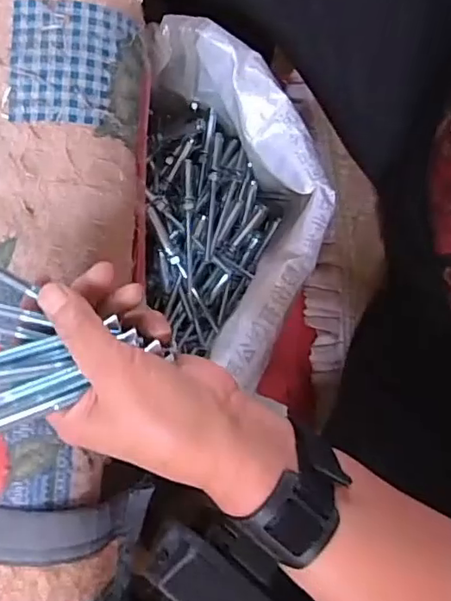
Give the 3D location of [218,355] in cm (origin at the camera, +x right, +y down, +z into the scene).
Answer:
(-0.8, 3.4, 41.3)

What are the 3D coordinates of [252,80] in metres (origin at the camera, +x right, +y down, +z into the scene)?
(0.019, -0.175, 0.426)

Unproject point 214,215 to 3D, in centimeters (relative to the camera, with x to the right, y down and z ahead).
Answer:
(-1.4, -8.5, 53.5)

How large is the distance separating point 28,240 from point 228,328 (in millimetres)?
155

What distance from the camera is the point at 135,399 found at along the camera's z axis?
0.878 ft

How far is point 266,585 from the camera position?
0.971 feet

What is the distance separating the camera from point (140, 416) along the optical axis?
10.56 inches

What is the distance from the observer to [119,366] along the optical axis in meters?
0.27

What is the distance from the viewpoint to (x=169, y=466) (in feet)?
0.90

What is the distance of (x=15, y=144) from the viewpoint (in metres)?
0.34

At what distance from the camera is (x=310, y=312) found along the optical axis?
1.820ft

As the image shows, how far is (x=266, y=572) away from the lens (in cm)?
29.7

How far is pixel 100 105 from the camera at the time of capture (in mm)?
351

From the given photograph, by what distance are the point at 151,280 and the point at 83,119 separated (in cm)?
22.8
